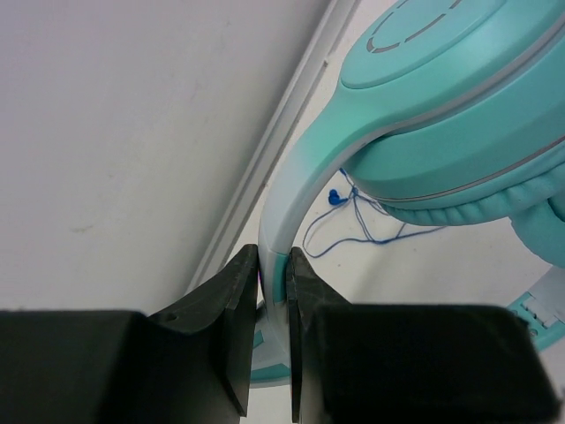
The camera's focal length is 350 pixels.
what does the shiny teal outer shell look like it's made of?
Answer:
smooth plastic
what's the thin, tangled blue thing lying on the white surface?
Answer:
a cord or string
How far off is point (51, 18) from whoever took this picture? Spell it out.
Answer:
twelve inches
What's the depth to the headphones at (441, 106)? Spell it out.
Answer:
four inches
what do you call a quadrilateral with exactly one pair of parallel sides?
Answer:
a trapezoid (or trapezium)
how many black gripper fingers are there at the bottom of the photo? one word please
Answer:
two
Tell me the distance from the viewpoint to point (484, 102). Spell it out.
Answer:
three inches
